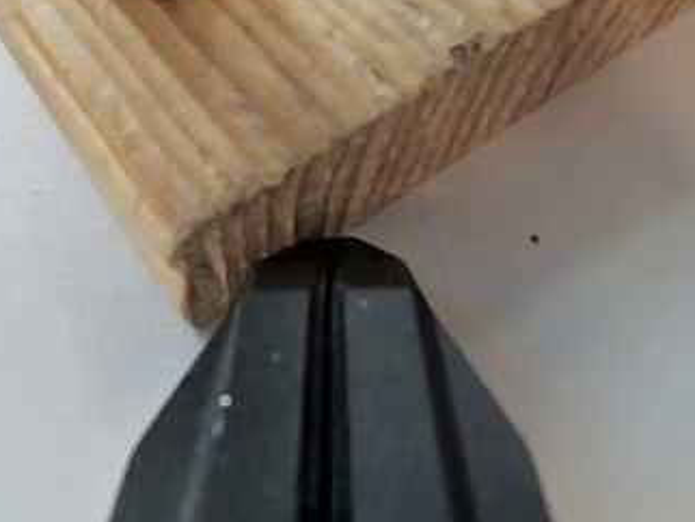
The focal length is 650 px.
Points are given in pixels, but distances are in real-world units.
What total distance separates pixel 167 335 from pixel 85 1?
0.05 m

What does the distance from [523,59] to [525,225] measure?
2.6 cm

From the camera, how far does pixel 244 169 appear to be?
77mm

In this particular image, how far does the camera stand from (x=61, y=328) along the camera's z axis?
98 mm

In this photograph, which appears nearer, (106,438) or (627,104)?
(106,438)

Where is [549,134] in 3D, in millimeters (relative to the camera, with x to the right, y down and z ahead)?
(34, -22, 111)

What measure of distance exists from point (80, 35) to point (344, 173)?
39 mm

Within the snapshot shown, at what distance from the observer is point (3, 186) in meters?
0.11

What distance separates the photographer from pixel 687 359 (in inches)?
3.78

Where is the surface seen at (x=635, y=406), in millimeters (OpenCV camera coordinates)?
(40, 20, 94)

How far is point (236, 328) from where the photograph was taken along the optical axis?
0.245 feet

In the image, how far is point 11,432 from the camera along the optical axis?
3.65 inches

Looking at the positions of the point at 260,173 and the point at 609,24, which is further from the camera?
the point at 609,24

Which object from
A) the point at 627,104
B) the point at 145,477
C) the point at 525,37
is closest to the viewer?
the point at 145,477

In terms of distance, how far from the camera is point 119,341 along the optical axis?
0.10m

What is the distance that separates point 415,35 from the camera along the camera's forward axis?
0.08 meters

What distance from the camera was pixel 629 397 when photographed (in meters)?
0.09

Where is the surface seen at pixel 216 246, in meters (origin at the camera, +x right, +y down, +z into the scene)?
(-0.016, -0.002, 0.080)

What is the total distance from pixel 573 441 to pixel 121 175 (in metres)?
0.07

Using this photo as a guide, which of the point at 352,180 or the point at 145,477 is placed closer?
the point at 145,477

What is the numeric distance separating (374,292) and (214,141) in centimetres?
2.6

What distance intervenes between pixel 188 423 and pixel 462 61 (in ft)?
0.18

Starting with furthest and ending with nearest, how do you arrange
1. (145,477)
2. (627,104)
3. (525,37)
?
(627,104)
(525,37)
(145,477)
